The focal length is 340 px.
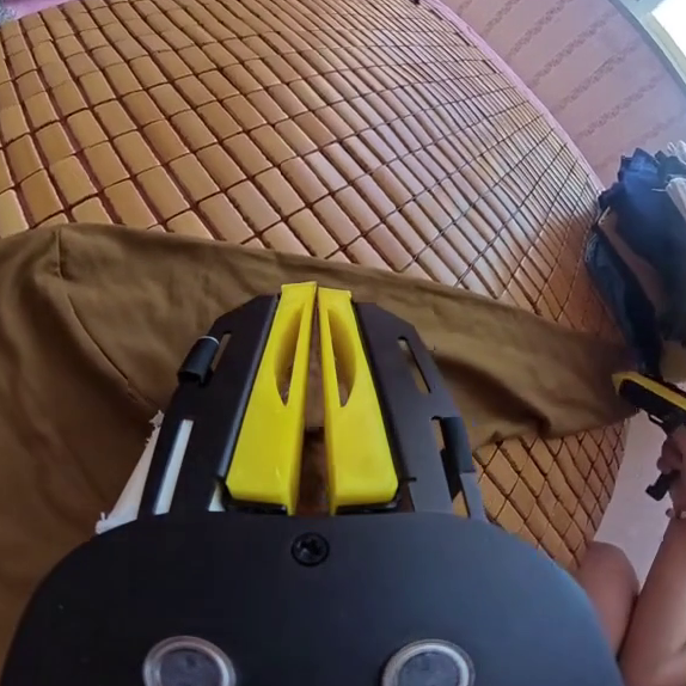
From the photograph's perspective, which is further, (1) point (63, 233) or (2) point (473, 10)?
(2) point (473, 10)

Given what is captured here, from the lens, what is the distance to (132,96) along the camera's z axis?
18.8 centimetres

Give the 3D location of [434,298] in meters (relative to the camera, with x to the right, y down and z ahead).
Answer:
(0.076, -0.035, 0.271)

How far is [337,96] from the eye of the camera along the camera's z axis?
0.283 metres

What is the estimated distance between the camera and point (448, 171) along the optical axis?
32.9 cm

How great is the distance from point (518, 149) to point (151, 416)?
58.0 cm

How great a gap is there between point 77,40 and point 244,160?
23.0cm

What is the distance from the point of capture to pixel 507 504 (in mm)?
265

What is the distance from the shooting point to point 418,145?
0.319 m

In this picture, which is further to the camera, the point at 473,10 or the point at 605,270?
the point at 473,10

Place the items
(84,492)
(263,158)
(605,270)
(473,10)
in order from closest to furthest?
(84,492) → (263,158) → (605,270) → (473,10)

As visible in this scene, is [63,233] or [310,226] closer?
[63,233]

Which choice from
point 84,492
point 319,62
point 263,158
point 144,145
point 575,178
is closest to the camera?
point 84,492

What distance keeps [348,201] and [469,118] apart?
0.955ft

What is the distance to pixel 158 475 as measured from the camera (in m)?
0.064

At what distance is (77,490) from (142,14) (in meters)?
0.428

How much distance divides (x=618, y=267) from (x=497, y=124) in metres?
0.291

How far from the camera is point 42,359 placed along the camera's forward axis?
0.460ft

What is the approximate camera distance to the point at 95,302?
0.512ft

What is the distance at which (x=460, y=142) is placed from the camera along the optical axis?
359 millimetres

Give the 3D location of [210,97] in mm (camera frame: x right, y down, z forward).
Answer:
(-111, -203, 220)

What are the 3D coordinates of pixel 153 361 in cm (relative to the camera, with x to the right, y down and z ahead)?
(-10.3, 1.3, 16.8)

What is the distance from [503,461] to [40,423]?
0.334 m
